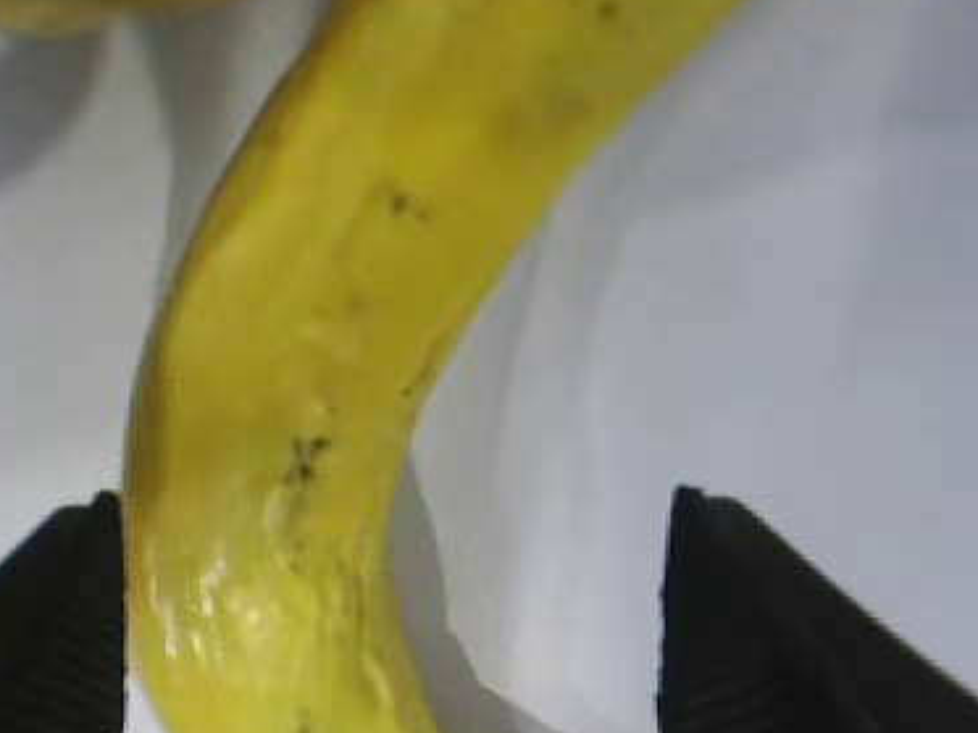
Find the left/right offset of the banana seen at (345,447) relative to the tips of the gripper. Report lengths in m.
left: 0.004

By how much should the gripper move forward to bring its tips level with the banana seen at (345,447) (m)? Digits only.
0.033

